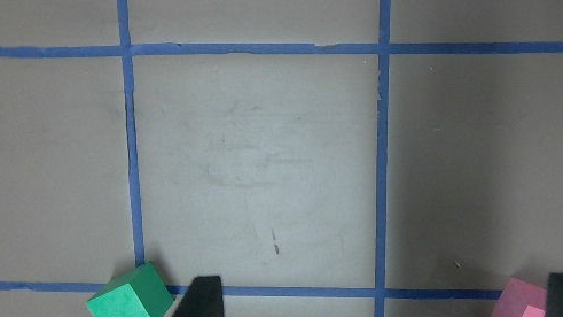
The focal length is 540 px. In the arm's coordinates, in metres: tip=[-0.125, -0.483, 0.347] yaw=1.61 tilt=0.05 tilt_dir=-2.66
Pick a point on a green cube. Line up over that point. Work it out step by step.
Green cube: pixel (133, 302)
Going straight down, the gripper lands at: (374, 135)
Offset right in the image ≈ -0.224 m
Offset up in the image ≈ -0.145 m
Image right, in the arm's axes = (cos(yaw), sin(yaw)) = (cos(1.61), sin(1.61)) = (-0.039, 0.999)
Image up, in the arm's axes = (-sin(yaw), cos(yaw)) = (-0.999, -0.039)
Move = offset right × image right + offset up × image up = -0.224 × (-0.039, 0.999) + (-0.145) × (-0.999, -0.039) = (0.154, -0.218) m
New position = tip + move = (-0.125, -0.483) + (0.154, -0.218) = (0.029, -0.701) m
Distance to move = √(0.154² + (-0.218)²) = 0.267 m
Lined up to begin with (within 0.02 m)? 0.267 ≥ 0.02, so no
